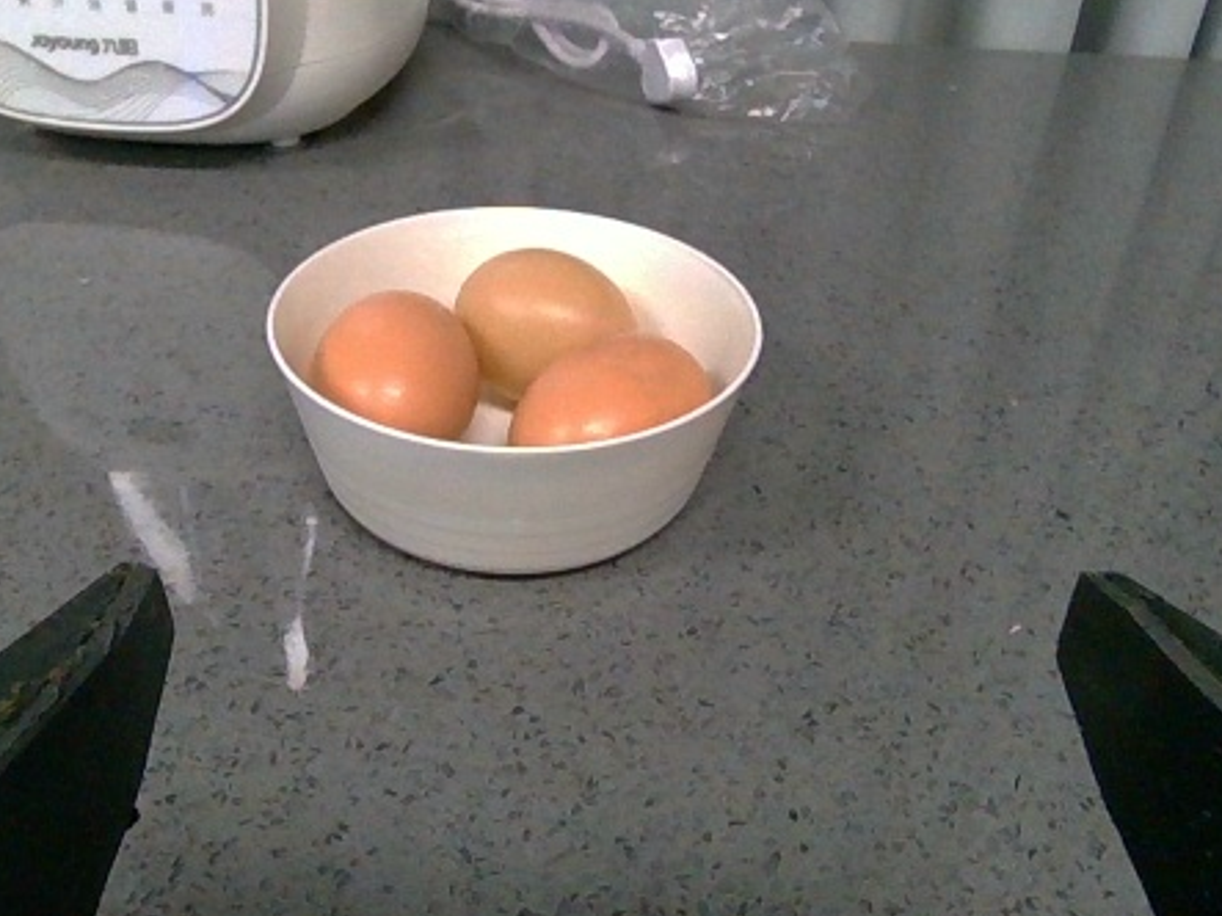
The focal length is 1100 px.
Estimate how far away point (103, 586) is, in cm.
9.2
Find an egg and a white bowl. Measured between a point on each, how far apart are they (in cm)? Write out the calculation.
Egg: at (398, 365), depth ≈ 26.5 cm
White bowl: at (470, 503), depth ≈ 23.5 cm
Gap in the image plane ≈ 3.4 cm
Depth gap = 26.5 - 23.5 = 3.0 cm
Distance = sqrt(gap in the image plane^2 + depth gap^2) = sqrt(3.4^2 + 3.0^2) = 4.5 cm
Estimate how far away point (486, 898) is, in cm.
18.9
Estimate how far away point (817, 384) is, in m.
0.33
